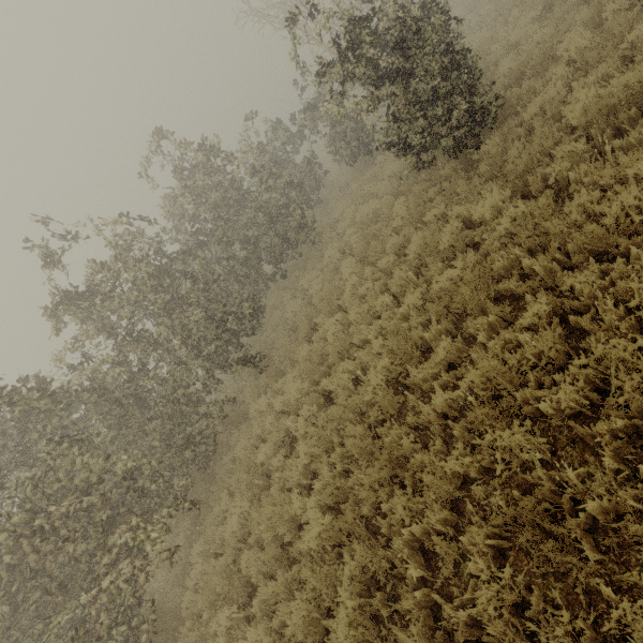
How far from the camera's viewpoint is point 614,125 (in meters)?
5.41

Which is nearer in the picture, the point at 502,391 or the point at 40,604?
the point at 502,391

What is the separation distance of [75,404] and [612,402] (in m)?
9.80

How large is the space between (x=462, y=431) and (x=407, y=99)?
23.1 ft

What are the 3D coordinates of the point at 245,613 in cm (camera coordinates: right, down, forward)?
(-130, 498, 581)

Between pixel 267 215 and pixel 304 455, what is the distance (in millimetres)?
9686

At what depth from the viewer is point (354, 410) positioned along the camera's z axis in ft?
21.5

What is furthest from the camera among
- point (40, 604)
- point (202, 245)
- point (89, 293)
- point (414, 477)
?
point (202, 245)

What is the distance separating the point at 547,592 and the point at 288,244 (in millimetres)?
13206

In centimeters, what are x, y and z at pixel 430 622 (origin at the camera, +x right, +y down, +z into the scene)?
(117, 324, 371)

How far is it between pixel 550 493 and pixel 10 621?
9297mm

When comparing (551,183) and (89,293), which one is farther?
(89,293)

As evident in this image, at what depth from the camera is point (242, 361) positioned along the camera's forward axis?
9374 mm

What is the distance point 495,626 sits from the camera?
9.98ft

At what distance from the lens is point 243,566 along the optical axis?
628 cm

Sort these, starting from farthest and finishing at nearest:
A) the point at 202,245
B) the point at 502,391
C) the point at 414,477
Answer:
1. the point at 202,245
2. the point at 414,477
3. the point at 502,391

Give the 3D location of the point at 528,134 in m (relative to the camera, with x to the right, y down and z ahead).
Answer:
(4.37, -3.95, 7.34)

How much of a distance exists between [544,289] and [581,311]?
73 cm

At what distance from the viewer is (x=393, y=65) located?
283 inches

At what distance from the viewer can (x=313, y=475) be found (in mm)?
6757

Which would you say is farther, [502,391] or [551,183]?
[551,183]

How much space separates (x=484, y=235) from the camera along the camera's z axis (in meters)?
6.38

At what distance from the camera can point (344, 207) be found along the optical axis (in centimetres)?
1363
